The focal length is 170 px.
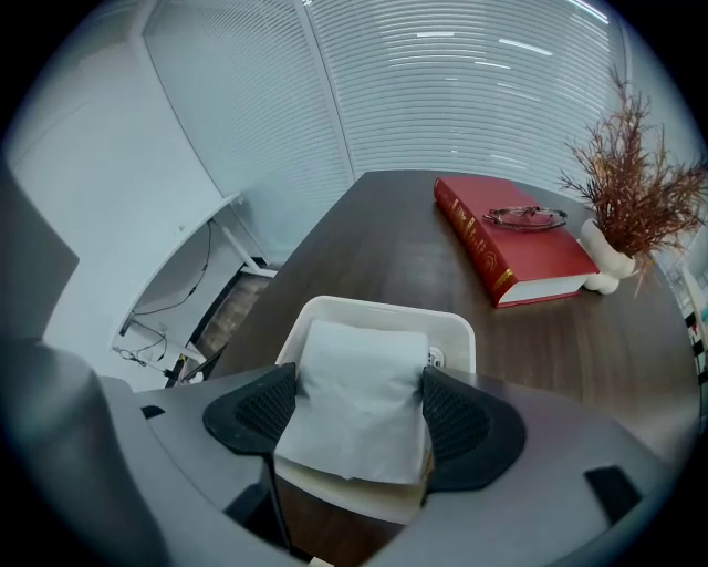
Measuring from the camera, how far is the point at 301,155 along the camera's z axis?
2.186 ft

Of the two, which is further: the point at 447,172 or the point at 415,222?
the point at 447,172

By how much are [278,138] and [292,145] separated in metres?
0.088

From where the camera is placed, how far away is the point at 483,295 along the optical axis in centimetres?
17.5

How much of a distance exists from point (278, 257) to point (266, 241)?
0.191m

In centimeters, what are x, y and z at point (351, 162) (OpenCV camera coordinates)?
(-2.0, -52.9, 63.3)

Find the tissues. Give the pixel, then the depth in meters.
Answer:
(364, 356), 0.092 meters

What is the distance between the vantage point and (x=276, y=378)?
0.071 m

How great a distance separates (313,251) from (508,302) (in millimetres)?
299

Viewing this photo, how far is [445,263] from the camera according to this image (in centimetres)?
21.7

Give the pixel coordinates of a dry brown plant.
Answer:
[643, 183]

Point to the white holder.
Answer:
[381,308]

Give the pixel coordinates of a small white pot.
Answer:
(607,260)

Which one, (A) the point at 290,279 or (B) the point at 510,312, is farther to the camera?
(A) the point at 290,279

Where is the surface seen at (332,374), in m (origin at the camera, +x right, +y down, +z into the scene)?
(-0.014, 0.054, 0.091)

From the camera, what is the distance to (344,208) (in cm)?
37.5

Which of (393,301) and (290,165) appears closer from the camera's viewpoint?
(393,301)

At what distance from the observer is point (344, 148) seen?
1.933ft

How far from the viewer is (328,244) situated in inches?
11.74

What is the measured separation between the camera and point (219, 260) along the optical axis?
1.288 metres

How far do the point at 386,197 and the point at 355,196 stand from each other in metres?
0.086

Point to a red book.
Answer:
[520,239]
